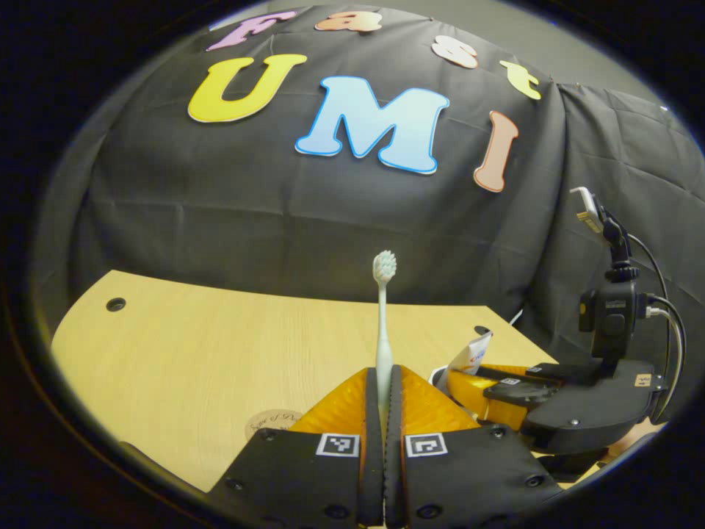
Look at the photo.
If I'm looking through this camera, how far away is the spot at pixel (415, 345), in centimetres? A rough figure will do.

Somewhere near 45 cm.

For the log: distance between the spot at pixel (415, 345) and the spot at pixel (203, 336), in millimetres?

Looks like 417 mm.

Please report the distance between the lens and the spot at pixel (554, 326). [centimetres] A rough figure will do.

Somewhere near 65 cm.

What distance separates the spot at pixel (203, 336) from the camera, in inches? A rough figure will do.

About 13 in.

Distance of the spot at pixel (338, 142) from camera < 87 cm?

yes

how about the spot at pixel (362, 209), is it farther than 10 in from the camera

yes

